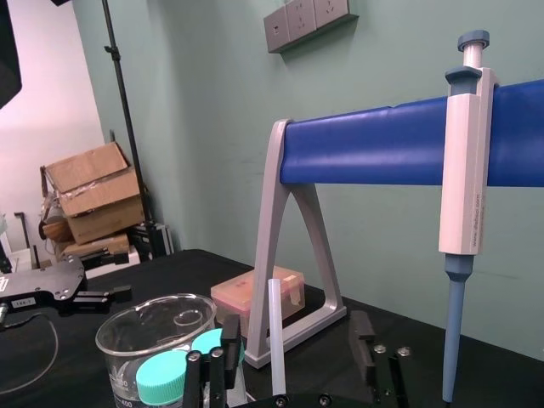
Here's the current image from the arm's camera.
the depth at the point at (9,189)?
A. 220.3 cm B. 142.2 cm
A
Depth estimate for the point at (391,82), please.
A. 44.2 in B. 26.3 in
B
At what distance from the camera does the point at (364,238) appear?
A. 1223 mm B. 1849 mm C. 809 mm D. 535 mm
C
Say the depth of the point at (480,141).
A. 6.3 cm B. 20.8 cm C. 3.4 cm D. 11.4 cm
B
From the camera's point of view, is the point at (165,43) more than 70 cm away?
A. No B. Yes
B
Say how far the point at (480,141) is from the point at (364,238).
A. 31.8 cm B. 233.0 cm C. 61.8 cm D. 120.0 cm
C
